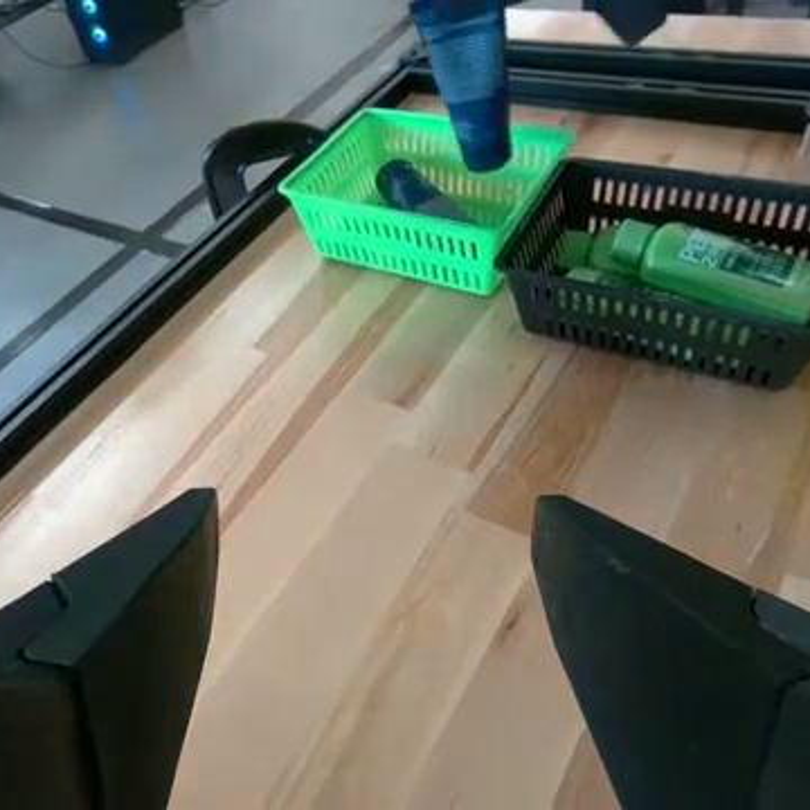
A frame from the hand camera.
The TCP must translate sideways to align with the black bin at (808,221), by 245 mm right.
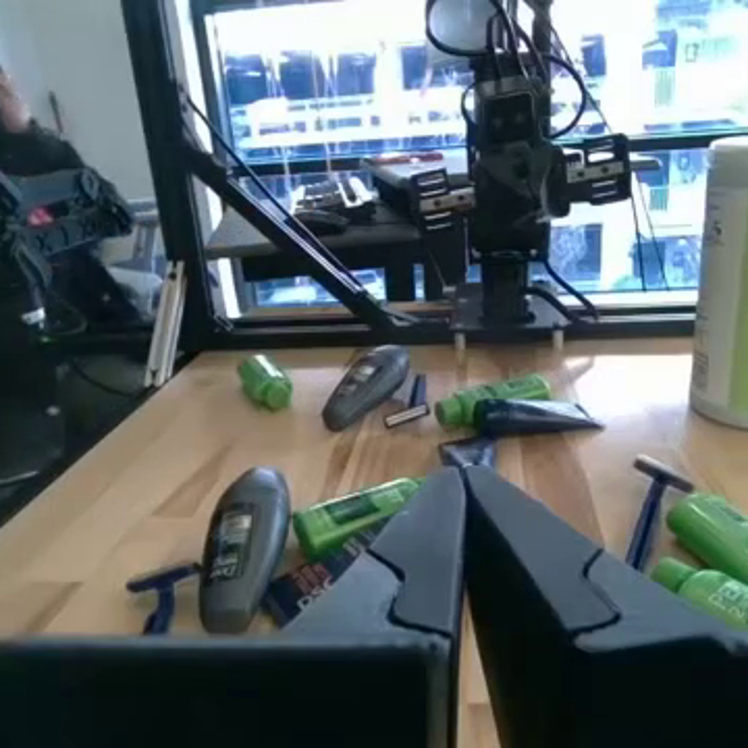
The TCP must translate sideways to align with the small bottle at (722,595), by 136 mm right.
